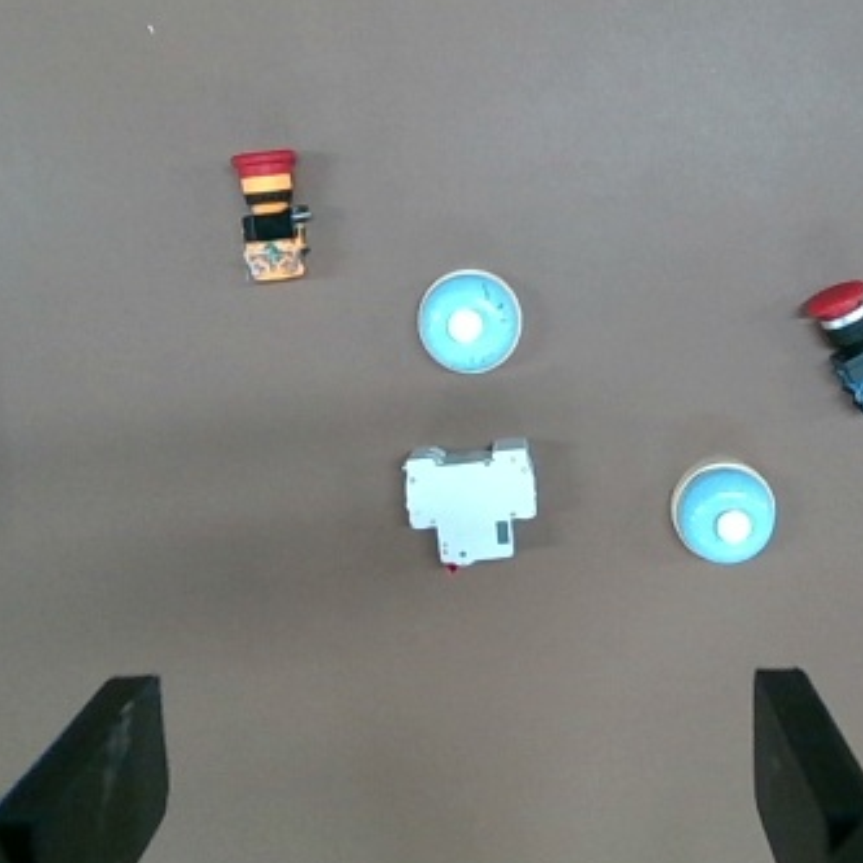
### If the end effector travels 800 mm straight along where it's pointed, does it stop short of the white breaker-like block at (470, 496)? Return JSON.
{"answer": false}

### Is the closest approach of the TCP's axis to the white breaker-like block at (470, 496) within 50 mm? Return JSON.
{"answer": false}

